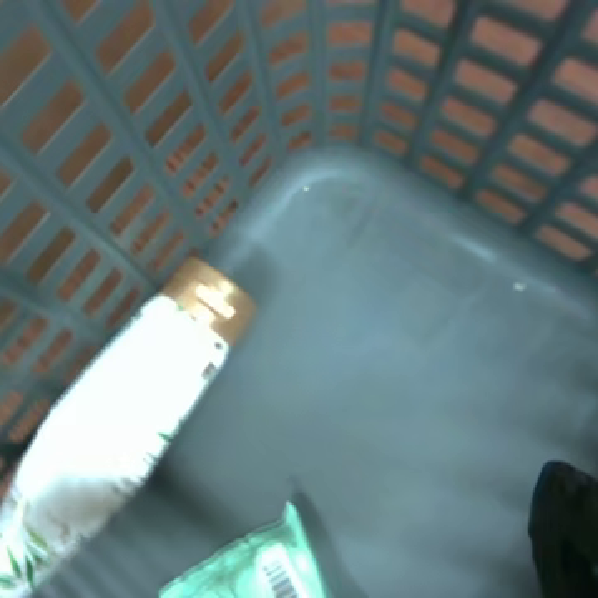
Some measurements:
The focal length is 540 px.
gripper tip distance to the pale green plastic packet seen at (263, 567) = 19.2 centimeters.
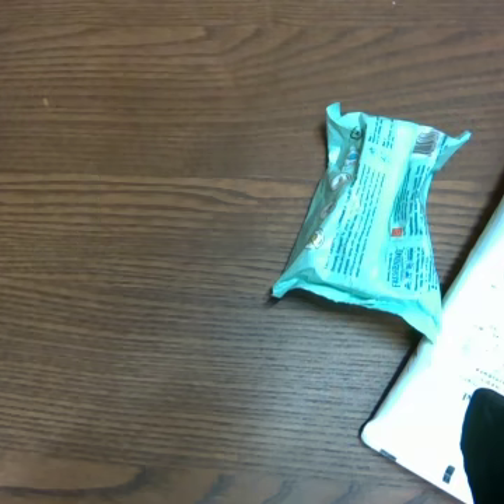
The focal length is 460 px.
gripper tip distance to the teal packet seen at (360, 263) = 14.5 centimeters.
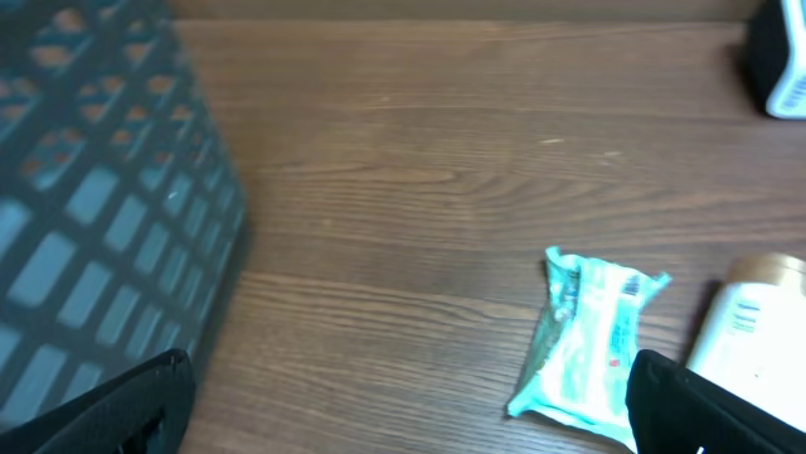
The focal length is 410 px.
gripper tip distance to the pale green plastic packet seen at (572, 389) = 18.1 centimeters.
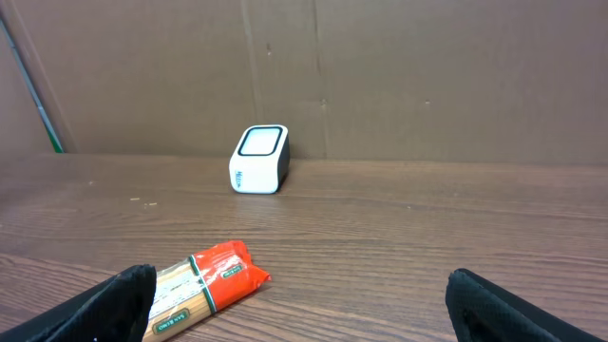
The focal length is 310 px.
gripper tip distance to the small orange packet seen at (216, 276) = 25.4 centimeters.
